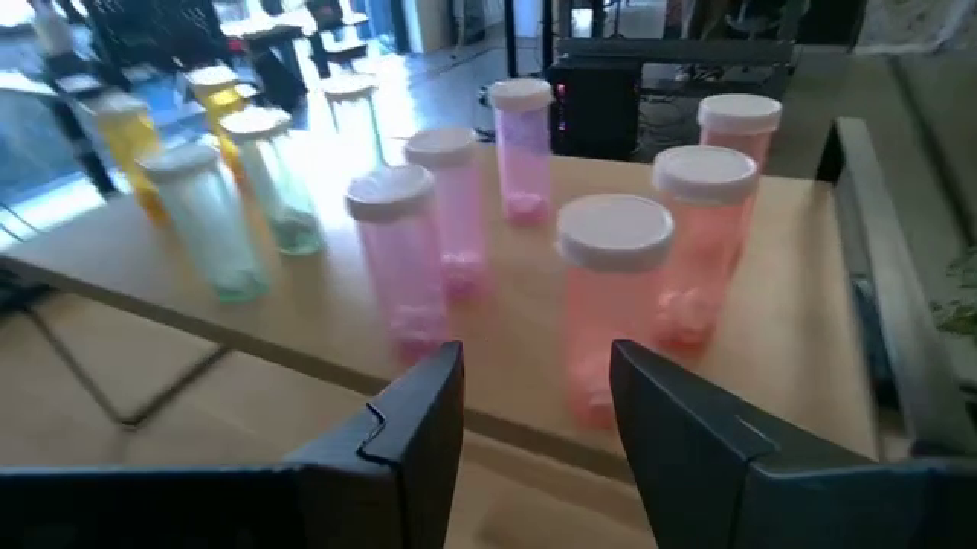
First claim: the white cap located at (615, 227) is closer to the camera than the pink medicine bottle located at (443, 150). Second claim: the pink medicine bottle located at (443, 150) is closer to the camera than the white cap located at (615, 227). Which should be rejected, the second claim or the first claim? The second claim.
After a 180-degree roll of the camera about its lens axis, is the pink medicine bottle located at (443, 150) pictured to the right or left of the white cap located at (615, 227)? Right.
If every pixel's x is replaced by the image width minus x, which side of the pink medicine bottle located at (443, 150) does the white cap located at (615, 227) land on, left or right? Left.
